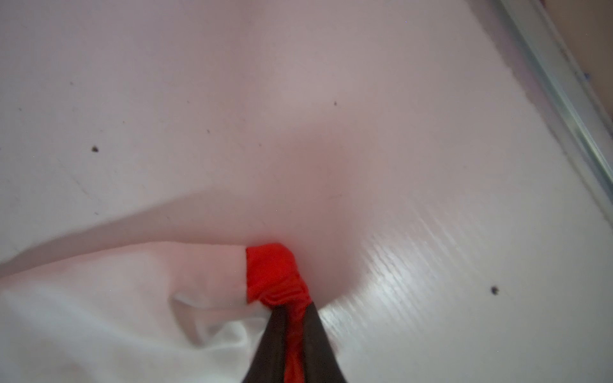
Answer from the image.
If x runs from the photo's left edge rightward, is the white sleeve located at (x=69, y=338)'s x minus the red cuff located at (x=275, y=283)'s x negative?
A: no
B: yes
B

Starting at the white sleeve located at (x=69, y=338) and applying the offset to the red cuff located at (x=275, y=283) twice, on which side of the red cuff located at (x=275, y=283) do you land, left or right?
A: left
B: right
B

